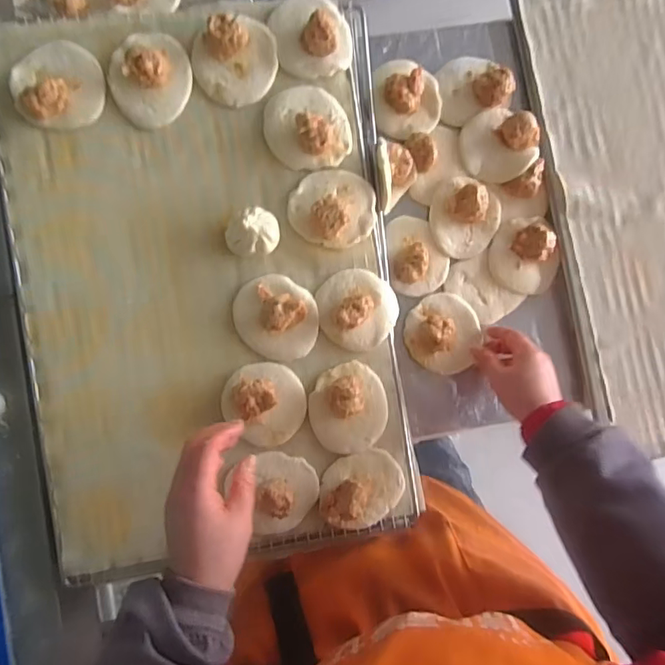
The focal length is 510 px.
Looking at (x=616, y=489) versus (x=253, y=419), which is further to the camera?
(x=253, y=419)

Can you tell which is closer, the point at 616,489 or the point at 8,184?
the point at 616,489

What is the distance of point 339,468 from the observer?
0.56 meters

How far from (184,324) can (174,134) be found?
0.686ft

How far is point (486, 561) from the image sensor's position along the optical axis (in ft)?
1.68

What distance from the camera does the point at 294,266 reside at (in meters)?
0.57

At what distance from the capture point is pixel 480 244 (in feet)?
2.08

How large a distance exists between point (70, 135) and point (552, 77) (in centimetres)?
56.3

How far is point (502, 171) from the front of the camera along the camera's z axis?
0.63 metres

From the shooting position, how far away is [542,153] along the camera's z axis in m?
0.63

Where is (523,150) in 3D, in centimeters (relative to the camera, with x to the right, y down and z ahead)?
(22.4, -21.4, 61.9)

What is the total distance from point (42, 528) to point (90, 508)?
60 millimetres

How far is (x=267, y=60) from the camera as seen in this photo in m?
0.57

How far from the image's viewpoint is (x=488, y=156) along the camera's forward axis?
2.077 feet

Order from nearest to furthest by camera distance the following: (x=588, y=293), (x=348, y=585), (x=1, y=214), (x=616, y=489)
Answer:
(x=616, y=489)
(x=348, y=585)
(x=1, y=214)
(x=588, y=293)

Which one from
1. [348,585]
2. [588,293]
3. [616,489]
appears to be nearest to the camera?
[616,489]

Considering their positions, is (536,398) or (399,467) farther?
(399,467)

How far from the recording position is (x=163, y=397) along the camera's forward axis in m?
0.56

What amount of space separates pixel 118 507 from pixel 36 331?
0.21 m

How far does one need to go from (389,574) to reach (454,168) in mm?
467

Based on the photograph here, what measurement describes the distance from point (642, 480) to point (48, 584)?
0.60 meters

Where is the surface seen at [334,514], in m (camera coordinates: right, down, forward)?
(0.001, 0.200, 0.547)

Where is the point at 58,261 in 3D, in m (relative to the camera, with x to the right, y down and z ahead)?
(-0.296, -0.075, 0.541)
